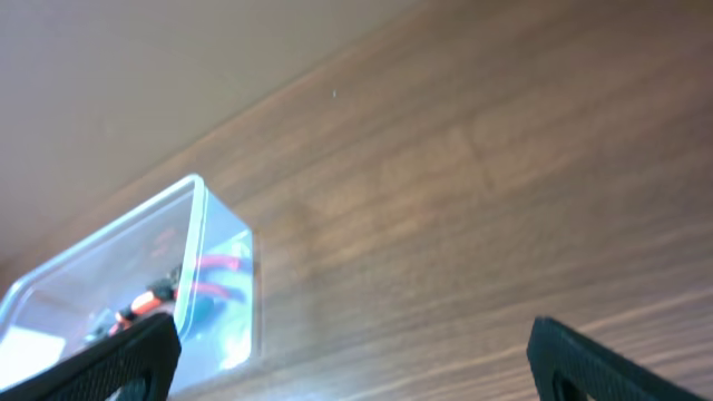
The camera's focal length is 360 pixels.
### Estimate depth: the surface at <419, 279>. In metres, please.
0.296

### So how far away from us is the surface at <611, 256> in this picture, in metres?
0.238

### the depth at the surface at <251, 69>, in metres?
0.601

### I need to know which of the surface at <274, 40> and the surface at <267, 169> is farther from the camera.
surface at <274, 40>

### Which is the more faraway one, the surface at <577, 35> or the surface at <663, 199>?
surface at <577, 35>

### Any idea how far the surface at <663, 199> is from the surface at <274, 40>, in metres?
0.533

